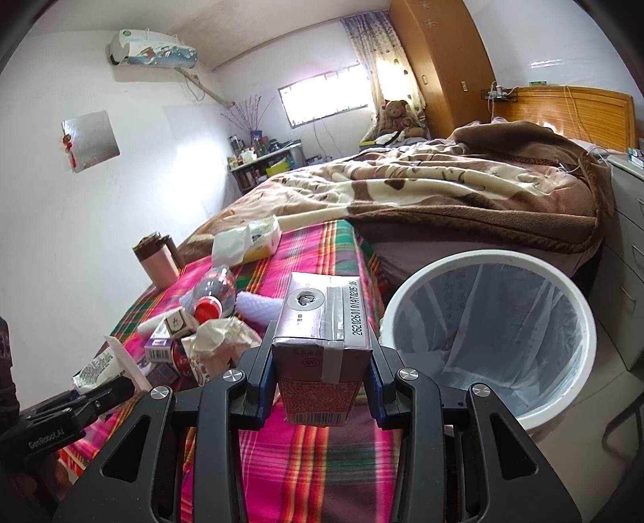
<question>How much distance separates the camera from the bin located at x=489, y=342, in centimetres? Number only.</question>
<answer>29.3</answer>
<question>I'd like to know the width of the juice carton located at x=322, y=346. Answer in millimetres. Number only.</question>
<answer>35</answer>
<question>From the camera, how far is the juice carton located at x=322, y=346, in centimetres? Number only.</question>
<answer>8.4</answer>
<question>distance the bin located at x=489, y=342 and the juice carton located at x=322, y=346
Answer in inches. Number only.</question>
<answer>13.5</answer>
